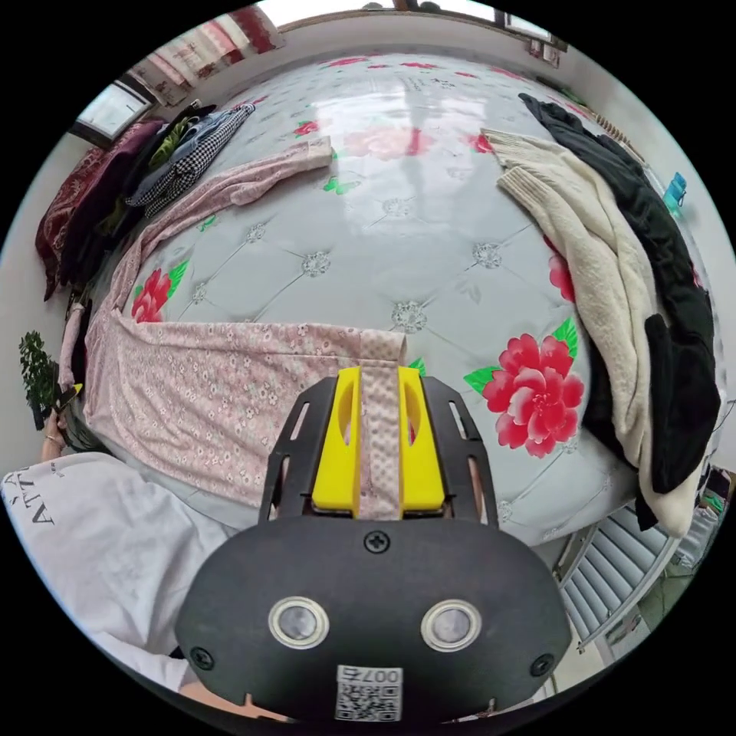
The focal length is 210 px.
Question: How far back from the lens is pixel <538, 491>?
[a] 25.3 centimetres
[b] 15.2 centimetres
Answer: b

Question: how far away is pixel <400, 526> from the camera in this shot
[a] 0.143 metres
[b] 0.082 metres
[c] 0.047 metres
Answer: c

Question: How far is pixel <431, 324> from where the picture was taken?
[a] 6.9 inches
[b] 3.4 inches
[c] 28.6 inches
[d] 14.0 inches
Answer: a

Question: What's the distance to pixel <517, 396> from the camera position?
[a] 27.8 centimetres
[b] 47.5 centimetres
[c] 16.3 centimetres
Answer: c

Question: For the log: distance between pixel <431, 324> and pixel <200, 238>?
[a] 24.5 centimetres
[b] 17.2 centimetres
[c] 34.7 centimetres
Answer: c

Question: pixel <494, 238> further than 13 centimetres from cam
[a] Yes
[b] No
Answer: a

